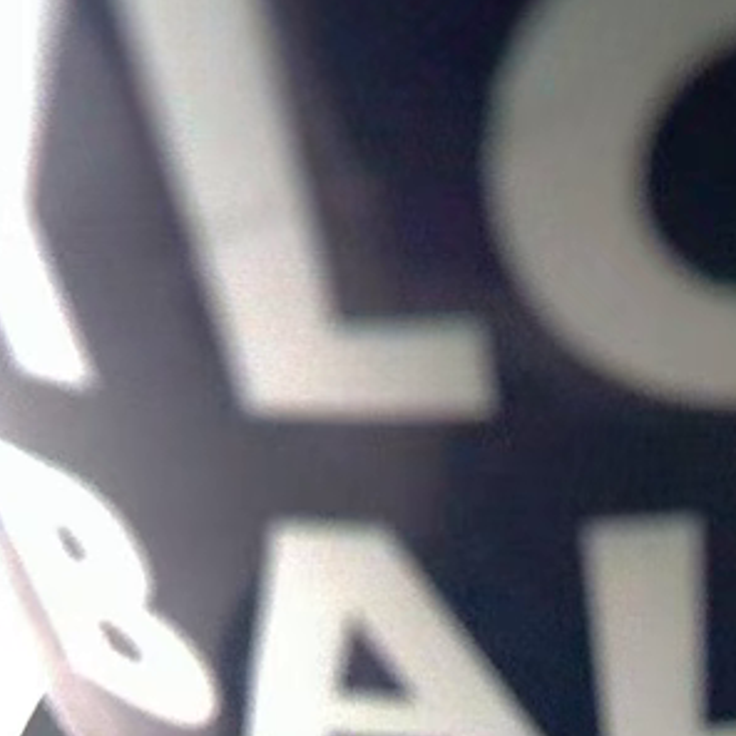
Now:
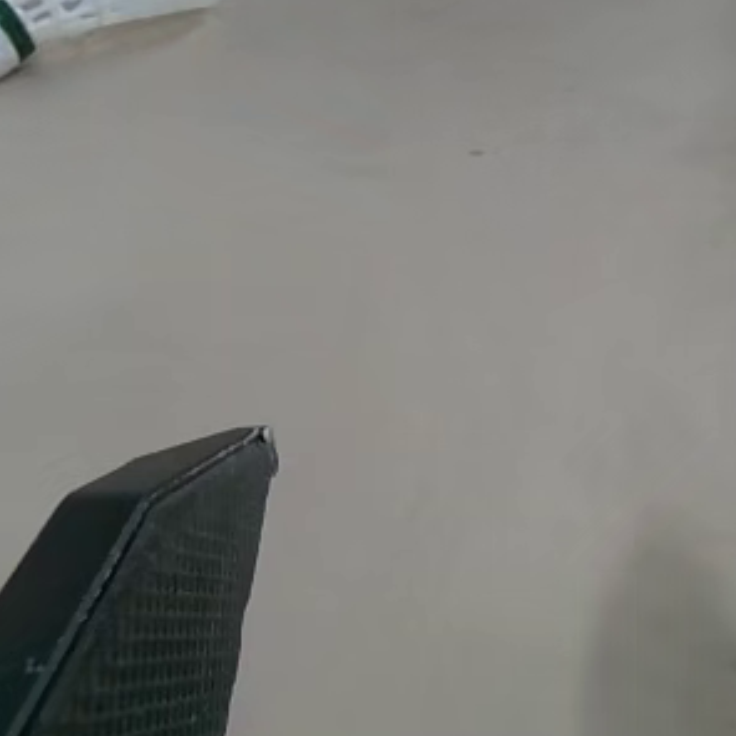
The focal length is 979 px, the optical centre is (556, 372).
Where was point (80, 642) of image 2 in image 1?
on the gripper
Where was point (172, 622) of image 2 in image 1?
on the gripper
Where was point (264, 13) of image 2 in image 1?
hidden
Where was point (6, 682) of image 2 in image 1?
on the gripper
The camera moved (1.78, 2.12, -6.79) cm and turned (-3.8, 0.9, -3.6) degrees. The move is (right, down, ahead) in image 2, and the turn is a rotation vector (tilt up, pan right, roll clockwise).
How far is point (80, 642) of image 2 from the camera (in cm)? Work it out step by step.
Same point in image 1: it moves with the camera, so can't triangulate
Estimated depth ≈ 6.2 cm
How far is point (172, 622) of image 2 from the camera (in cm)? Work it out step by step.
Same point in image 1: it moves with the camera, so can't triangulate
Estimated depth ≈ 7.4 cm
